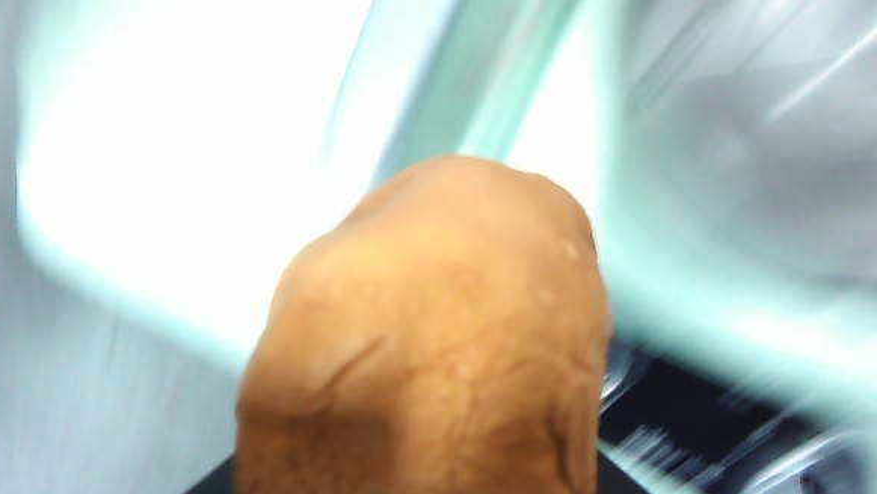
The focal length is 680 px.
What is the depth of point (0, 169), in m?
0.37
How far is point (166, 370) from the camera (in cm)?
34.0
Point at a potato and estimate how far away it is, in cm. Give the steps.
Location: (426, 416)
Edge pixels: (239, 398), (598, 398)
Size in pixels = 598 − 239 = 359 px
Real size ≈ 4.4 cm
Distance from the camera = focal length × real size / size in pixels = 680 × 4.4 / 359 = 8.3 cm
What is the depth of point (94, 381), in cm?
35.2
